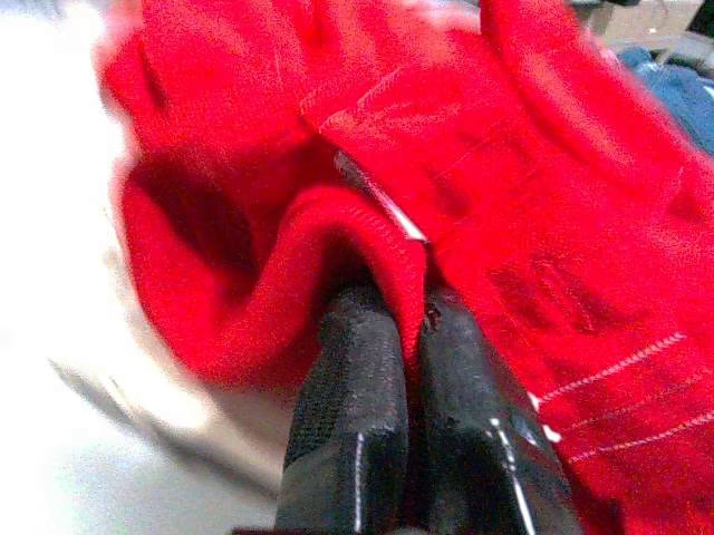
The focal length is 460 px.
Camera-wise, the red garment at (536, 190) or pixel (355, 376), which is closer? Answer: Pixel (355, 376) sits closer.
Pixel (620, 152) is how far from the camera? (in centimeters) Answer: The depth is 9.5 centimeters.
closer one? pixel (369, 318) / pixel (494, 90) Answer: Pixel (369, 318) sits closer.
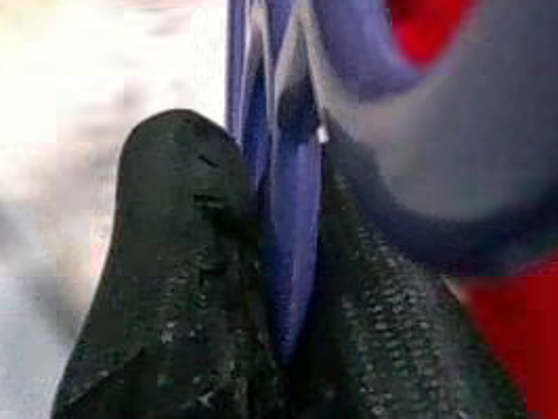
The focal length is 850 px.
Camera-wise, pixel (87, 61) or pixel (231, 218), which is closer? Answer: Pixel (231, 218) sits closer.
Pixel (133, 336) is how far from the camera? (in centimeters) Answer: The depth is 6.2 centimeters.
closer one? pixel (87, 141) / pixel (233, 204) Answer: Pixel (233, 204) sits closer.
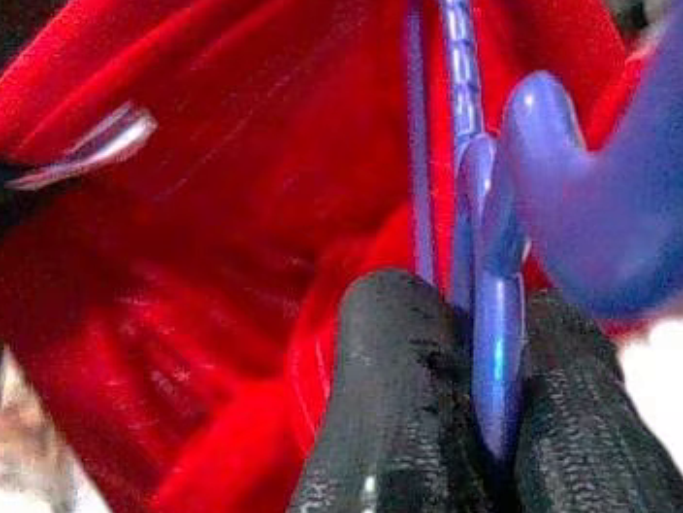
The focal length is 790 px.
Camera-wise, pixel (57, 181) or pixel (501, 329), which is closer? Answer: Pixel (501, 329) sits closer.
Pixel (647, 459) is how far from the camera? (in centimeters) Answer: The depth is 6.1 centimeters.
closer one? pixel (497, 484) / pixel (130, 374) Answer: Pixel (497, 484) sits closer.
